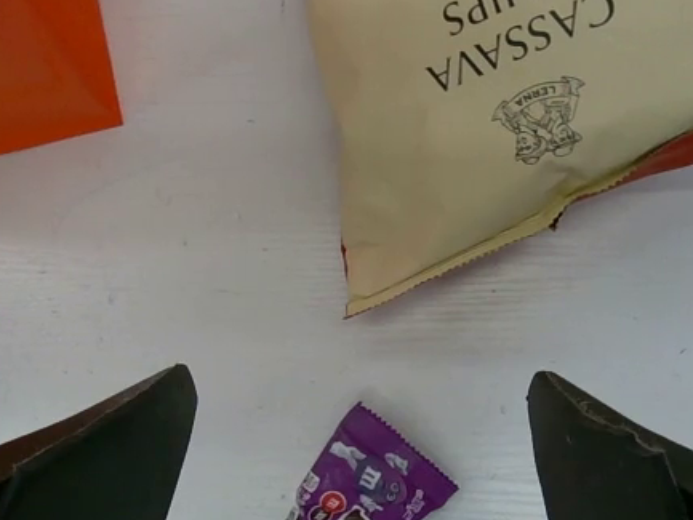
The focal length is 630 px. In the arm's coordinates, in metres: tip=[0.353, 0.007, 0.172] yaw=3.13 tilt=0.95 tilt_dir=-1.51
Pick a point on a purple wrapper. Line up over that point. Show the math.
Purple wrapper: at (370, 490)
Where the gripper would land: (402, 370)
Offset right in the image ≈ -0.012 m
Offset up in the image ≈ -0.054 m
Image right, in the arm's axes = (cos(yaw), sin(yaw)) = (cos(3.13), sin(3.13)) = (-1.000, 0.012)
Image up, in the arm's axes = (-sin(yaw), cos(yaw)) = (-0.012, -1.000)
Move = offset right · image right + offset up · image up = -0.012 · (-1.000, 0.012) + (-0.054) · (-0.012, -1.000) = (0.013, 0.054) m
New position = tip + move = (0.353, 0.007) + (0.013, 0.054) = (0.366, 0.061) m
Distance to move = √(0.013² + 0.054²) = 0.056 m
Already lined up (within 0.02 m)? 0.056 ≥ 0.02, so no
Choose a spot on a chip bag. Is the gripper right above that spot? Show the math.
Chip bag: at (519, 68)
Where the gripper would land: (402, 370)
Offset right in the image ≈ 0.045 m
Offset up in the image ≈ 0.106 m
Image right, in the arm's axes = (cos(yaw), sin(yaw)) = (cos(3.13), sin(3.13)) = (-1.000, 0.012)
Image up, in the arm's axes = (-sin(yaw), cos(yaw)) = (-0.012, -1.000)
Move = offset right · image right + offset up · image up = 0.045 · (-1.000, 0.012) + 0.106 · (-0.012, -1.000) = (-0.046, -0.105) m
New position = tip + move = (0.353, 0.007) + (-0.046, -0.105) = (0.307, -0.098) m
Distance to move = √((-0.046)² + (-0.105)²) = 0.115 m
Lined up (within 0.02 m)? 0.115 ≥ 0.02, so no
